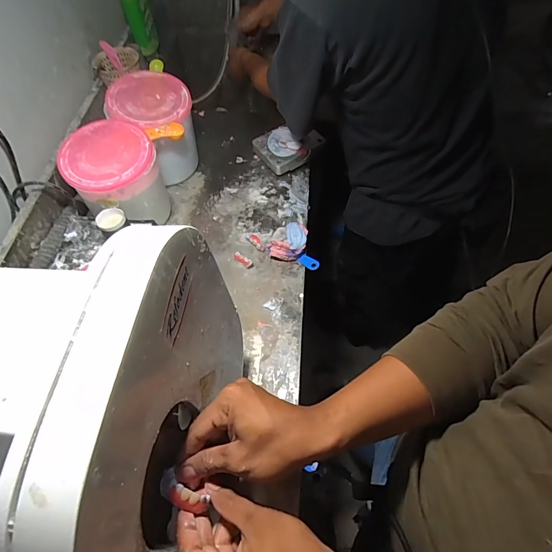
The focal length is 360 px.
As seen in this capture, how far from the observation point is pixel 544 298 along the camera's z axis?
0.32m

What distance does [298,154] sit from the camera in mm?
794

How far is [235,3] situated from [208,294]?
83.2cm

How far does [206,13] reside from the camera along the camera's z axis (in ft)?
3.62

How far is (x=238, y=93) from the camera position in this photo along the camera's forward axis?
1.00 m

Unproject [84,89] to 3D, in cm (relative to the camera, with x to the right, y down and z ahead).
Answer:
(-42.5, -41.4, 81.0)

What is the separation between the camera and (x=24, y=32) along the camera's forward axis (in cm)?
65.6

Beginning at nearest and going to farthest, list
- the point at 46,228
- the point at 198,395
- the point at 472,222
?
the point at 198,395 → the point at 46,228 → the point at 472,222

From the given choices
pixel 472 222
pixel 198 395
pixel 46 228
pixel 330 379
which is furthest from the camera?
pixel 330 379

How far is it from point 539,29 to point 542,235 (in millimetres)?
581

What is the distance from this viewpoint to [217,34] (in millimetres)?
1111

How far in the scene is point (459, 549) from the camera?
0.30 metres

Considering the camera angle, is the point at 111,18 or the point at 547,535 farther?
the point at 111,18

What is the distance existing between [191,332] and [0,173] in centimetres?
51.2

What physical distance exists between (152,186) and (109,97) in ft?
0.63

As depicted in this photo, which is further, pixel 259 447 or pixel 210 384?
pixel 210 384

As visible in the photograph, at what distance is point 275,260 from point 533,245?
0.97 meters

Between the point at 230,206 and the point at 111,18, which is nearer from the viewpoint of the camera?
the point at 230,206

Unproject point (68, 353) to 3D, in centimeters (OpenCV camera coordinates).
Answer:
(-13.1, 4.9, 23.0)

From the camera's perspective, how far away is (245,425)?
313 mm

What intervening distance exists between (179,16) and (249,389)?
1202 mm

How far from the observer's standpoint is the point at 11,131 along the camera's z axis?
61.7 cm

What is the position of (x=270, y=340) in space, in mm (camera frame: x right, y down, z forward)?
(-9, 109, 618)
